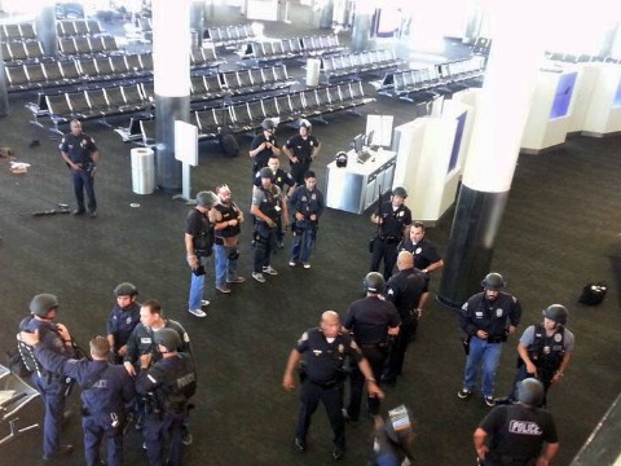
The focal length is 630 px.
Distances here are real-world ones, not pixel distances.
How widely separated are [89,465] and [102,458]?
1.44 ft

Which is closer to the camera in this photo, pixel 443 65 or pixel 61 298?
pixel 61 298

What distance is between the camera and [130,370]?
4915 millimetres

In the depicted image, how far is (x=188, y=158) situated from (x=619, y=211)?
8.90m

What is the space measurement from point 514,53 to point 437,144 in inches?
136

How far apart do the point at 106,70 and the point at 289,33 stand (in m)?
15.6

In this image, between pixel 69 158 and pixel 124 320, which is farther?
pixel 69 158

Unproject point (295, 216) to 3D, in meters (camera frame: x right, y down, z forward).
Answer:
(-0.21, -0.23, 8.85)

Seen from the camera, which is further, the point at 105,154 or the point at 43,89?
the point at 43,89

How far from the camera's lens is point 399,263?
6642mm

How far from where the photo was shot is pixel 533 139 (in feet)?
55.5

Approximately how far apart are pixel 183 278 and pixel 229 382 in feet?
7.77

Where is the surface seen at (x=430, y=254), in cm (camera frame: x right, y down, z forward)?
(138, 25, 737)

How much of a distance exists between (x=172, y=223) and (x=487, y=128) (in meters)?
5.29

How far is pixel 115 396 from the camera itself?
184 inches

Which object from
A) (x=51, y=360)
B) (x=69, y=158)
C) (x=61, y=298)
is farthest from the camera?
(x=69, y=158)

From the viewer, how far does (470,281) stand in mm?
8526

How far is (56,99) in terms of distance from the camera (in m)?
14.1

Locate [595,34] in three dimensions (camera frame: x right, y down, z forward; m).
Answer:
(12.36, -8.63, 28.09)

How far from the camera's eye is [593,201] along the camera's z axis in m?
13.9

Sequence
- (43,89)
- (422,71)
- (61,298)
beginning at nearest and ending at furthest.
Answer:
(61,298)
(43,89)
(422,71)

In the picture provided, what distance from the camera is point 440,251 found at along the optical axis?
10.5 m

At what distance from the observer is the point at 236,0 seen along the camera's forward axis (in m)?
37.6
